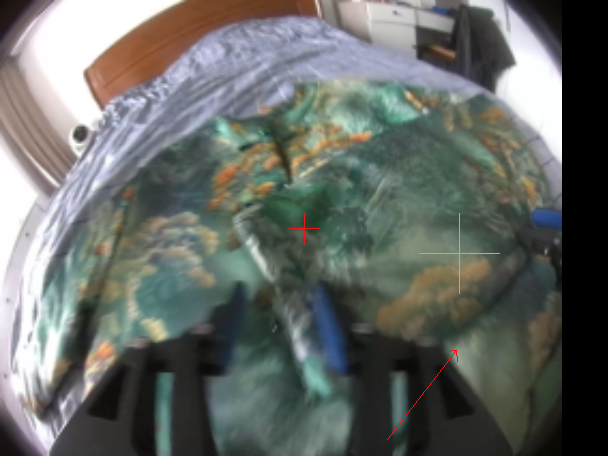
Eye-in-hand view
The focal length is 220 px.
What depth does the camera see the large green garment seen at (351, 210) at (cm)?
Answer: About 13.7cm.
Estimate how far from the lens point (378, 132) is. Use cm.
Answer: Its depth is about 17.9cm.
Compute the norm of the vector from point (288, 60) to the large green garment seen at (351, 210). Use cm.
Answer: Approximately 63.9cm.
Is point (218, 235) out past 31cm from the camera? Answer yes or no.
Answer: No.
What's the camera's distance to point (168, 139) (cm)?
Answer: Estimated at 35.0cm.
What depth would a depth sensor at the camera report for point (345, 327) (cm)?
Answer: Depth: 8.6cm.
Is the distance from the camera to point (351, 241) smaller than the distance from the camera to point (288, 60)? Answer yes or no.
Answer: Yes.
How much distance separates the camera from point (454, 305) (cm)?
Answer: It's roughly 8.5cm from the lens.
